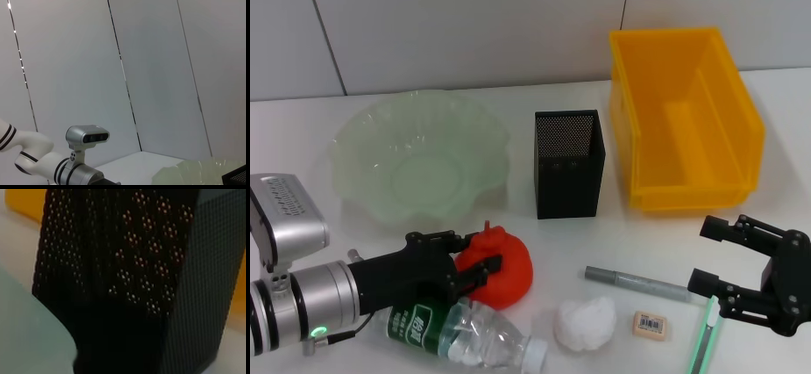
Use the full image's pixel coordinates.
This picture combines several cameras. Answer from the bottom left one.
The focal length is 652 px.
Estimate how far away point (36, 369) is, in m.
0.239
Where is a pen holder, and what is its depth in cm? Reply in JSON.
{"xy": [146, 260], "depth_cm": 25.4}
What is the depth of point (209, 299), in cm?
28.5
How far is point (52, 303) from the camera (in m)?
0.288
